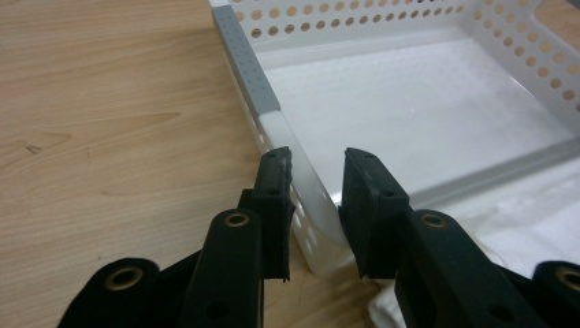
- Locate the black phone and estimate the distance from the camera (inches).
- There isn't a black phone in this view.
